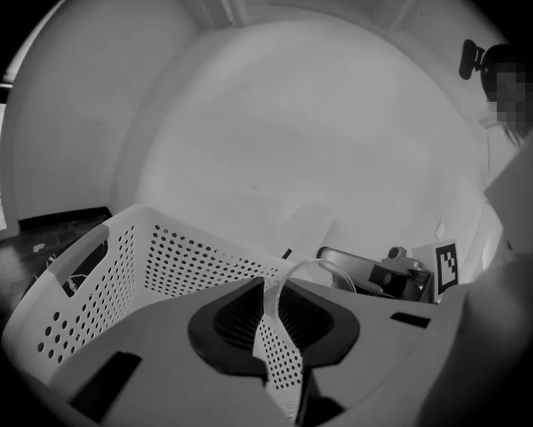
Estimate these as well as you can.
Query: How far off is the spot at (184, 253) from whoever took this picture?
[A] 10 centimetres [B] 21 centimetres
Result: B
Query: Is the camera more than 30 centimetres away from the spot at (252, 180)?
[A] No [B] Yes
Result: B
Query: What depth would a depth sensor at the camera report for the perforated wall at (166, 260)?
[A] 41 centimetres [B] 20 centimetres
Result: B
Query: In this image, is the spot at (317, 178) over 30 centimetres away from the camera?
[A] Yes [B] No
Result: A
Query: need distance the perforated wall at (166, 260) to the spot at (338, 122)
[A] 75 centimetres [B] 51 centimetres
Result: A
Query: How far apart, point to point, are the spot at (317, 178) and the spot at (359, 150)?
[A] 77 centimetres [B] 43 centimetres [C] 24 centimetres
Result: C
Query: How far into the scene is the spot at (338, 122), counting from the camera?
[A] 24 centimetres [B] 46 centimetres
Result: B
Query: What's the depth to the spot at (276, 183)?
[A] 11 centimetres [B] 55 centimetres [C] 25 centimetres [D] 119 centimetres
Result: B
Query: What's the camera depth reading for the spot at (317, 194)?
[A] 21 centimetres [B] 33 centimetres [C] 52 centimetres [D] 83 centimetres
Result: C
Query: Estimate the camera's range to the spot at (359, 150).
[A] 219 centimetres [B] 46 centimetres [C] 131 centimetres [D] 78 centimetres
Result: B
